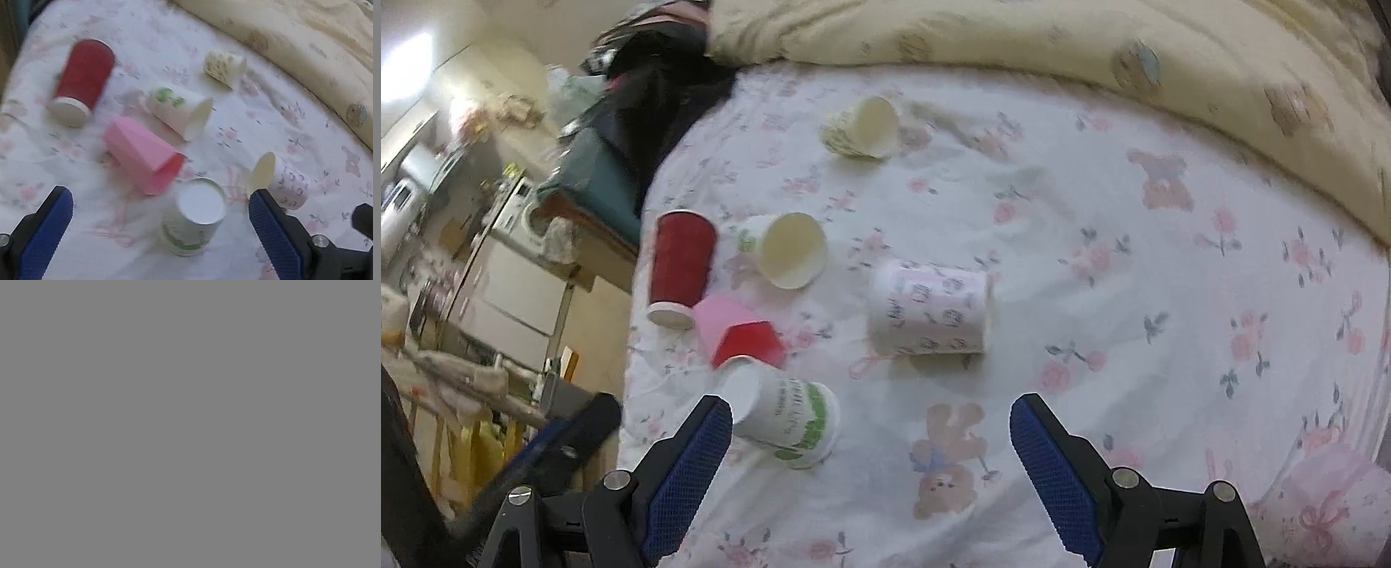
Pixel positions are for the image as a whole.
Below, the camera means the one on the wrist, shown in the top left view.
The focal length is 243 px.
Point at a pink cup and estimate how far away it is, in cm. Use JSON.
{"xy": [143, 154], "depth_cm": 27.0}
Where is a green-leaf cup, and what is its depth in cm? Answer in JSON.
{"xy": [180, 110], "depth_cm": 32.6}
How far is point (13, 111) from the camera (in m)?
0.329
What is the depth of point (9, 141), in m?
0.295
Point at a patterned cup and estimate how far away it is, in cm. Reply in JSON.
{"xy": [226, 67], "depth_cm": 42.9}
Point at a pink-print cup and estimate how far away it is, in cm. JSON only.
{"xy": [280, 179], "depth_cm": 26.7}
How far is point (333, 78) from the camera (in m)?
0.414
